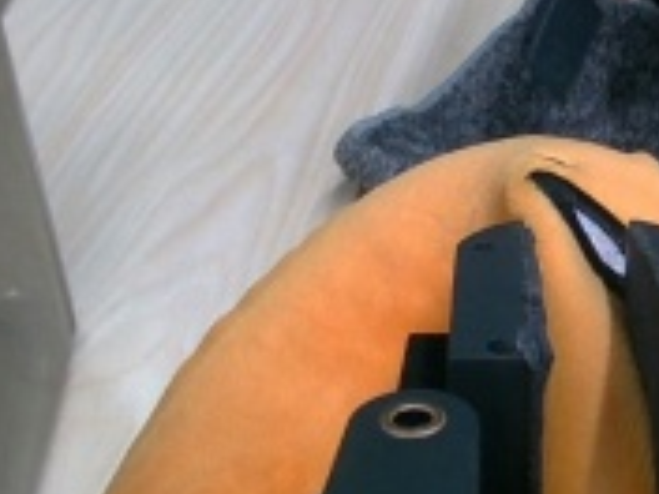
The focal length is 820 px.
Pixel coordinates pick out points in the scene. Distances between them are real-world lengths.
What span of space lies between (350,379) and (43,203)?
16.8 centimetres

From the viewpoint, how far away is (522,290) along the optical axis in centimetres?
8.5

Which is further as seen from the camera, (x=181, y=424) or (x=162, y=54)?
(x=162, y=54)

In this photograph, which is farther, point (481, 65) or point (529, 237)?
point (481, 65)

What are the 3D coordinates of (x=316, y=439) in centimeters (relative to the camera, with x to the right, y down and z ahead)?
(-0.1, 2.1, 9.0)

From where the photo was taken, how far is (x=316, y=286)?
4.11 inches

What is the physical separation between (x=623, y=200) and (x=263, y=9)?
349 mm

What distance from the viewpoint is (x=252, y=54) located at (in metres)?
0.397

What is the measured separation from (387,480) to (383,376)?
0.104 feet

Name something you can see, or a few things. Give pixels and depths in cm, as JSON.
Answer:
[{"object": "round orange plush cushion", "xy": [350, 349], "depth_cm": 9.8}]

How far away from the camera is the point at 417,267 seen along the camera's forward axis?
0.359 ft

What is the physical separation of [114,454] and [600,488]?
0.616 feet

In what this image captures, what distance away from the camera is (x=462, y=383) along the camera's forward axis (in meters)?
0.076

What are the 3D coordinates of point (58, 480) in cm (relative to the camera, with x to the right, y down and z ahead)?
(-7.2, 6.4, 24.2)

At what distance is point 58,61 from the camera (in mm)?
396

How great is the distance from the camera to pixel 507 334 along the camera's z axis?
0.254 ft

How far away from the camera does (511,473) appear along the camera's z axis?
7.6 cm

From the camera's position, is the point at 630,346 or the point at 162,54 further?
the point at 162,54
